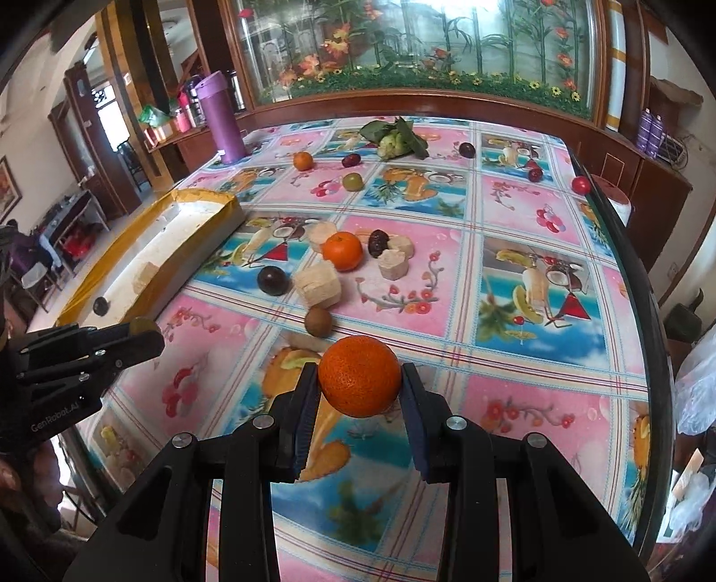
Camera-to-orange near (359, 375) range? Answer in centimeters.
9.8 cm.
Would the orange near (359, 375) make it through a 8 cm-wide passage?
Yep.
